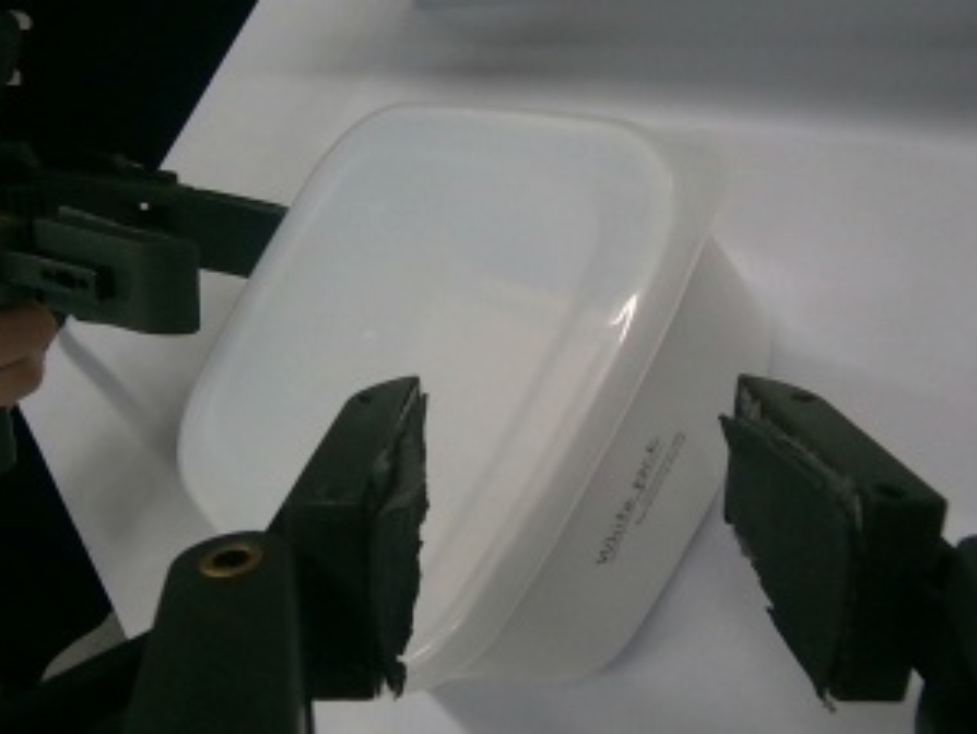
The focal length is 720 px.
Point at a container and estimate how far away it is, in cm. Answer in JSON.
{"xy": [496, 263], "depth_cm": 13.7}
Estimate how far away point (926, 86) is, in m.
0.165
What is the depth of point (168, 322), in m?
0.171
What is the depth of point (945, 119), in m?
0.159
